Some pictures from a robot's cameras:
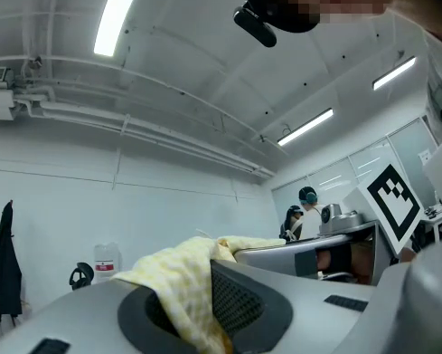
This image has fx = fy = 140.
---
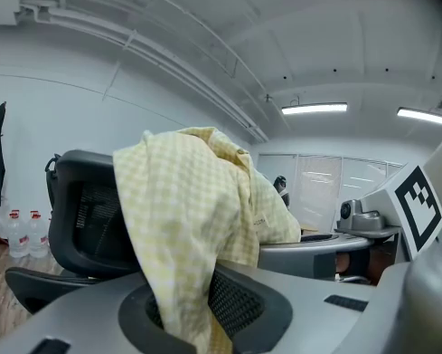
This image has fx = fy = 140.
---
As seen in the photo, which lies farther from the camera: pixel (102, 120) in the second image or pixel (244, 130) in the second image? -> pixel (244, 130) in the second image
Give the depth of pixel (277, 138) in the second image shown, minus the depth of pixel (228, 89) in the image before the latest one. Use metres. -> 1.25 metres
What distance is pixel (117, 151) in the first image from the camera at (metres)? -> roughly 1.63 metres
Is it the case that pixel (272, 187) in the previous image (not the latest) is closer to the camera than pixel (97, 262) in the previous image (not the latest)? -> no
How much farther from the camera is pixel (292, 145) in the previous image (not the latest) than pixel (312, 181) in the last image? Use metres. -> 0.63 metres
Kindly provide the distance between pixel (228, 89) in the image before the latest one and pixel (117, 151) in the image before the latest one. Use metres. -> roughly 2.20 metres
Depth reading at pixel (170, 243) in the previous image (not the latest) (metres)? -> roughly 1.59 metres
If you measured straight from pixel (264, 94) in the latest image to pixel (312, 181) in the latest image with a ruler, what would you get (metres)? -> roughly 2.22 metres
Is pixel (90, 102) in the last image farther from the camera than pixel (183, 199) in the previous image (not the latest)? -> no
